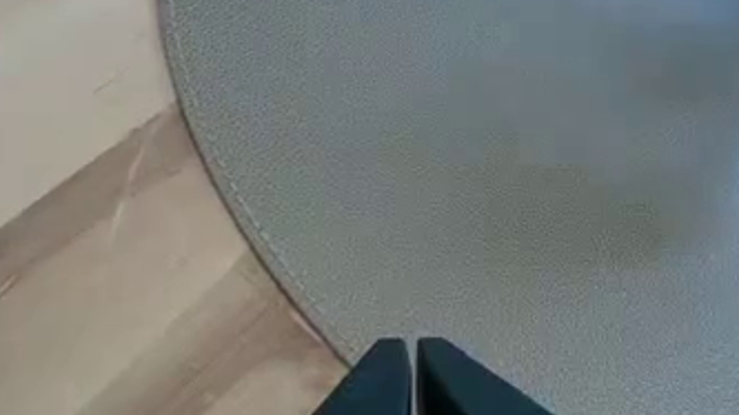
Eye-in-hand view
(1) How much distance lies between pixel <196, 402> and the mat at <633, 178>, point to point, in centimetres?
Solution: 15.8 centimetres
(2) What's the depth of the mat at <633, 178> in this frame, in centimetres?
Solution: 23.9 centimetres
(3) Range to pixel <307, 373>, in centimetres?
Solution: 17.0 centimetres
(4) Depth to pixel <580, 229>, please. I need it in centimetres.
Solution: 22.0 centimetres
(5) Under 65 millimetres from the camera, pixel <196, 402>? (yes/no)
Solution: no
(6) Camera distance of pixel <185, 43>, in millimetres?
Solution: 209 millimetres
